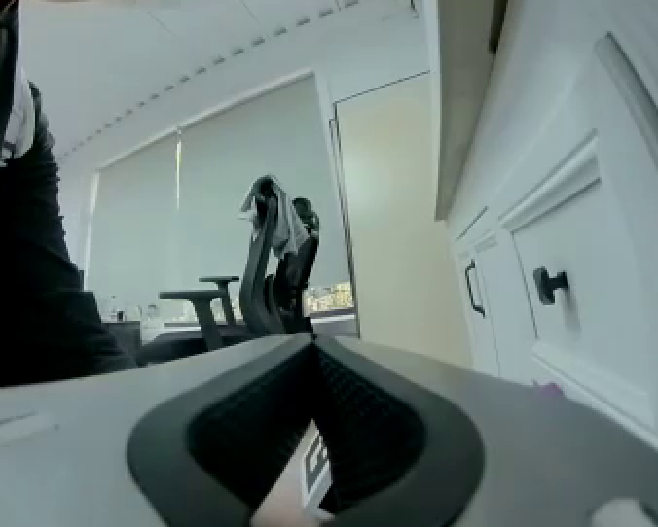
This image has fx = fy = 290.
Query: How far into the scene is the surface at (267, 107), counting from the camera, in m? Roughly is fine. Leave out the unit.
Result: 2.58
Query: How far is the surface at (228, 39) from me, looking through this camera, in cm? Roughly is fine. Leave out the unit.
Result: 217
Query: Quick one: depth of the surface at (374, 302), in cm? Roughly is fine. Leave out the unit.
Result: 140
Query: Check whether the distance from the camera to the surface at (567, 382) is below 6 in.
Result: Nope
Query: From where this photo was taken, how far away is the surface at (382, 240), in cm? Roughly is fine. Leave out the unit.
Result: 144
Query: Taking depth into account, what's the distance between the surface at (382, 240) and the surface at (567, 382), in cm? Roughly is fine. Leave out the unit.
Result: 126
